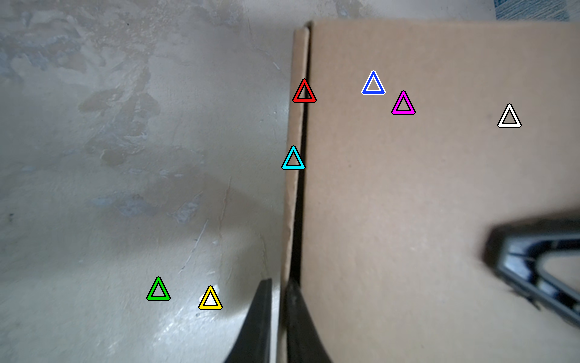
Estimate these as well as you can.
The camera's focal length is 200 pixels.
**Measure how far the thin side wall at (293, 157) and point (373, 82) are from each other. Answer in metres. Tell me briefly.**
Close to 0.042 metres.

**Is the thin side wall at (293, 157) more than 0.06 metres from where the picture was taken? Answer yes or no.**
yes

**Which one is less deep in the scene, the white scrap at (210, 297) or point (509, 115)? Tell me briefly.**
Point (509, 115), by the look of it.

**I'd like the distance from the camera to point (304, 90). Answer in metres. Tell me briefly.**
Somewhere near 0.079 metres.

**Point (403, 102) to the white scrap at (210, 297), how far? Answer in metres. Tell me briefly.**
~0.184 metres

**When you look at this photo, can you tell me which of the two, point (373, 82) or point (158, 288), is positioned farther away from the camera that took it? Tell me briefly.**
The farther one is point (158, 288).

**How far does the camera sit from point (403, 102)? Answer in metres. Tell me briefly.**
It's 0.081 metres away.

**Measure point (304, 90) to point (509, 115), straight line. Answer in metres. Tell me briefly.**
About 0.084 metres apart.

